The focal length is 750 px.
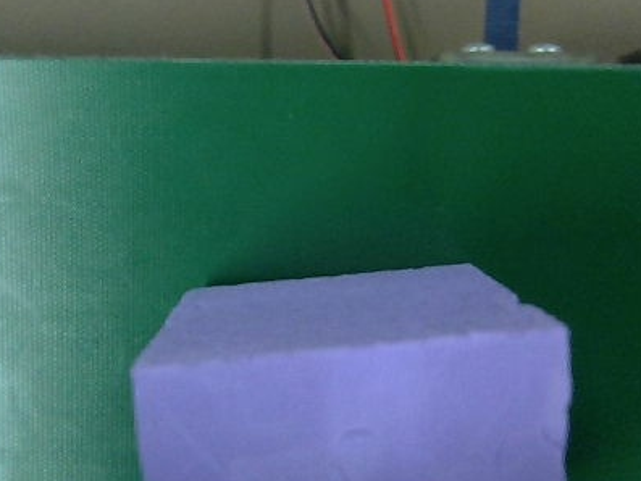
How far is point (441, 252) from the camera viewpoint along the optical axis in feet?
0.524

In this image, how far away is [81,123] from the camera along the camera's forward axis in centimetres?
15.6

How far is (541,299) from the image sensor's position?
0.529 ft

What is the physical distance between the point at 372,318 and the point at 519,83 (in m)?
0.064

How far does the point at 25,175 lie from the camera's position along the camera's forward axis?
15.8cm

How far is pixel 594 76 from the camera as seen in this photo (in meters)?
0.155

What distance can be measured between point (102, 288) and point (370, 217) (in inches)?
2.36

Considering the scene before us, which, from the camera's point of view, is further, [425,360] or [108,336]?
[108,336]

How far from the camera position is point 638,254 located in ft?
0.526

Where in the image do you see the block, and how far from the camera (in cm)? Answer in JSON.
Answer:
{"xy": [354, 449], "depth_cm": 11.4}

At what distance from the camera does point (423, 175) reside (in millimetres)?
157

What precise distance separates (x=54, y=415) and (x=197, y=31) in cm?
12.4

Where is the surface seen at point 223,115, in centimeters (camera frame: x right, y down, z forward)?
(-2.0, -2.6, 15.6)

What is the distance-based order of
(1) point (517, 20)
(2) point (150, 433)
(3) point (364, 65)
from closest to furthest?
(2) point (150, 433) < (3) point (364, 65) < (1) point (517, 20)

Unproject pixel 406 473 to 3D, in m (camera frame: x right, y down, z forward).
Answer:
(0.013, 0.035, 0.115)

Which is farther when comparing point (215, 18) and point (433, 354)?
point (215, 18)

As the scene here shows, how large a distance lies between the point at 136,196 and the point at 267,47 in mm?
90

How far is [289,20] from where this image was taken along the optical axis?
229mm
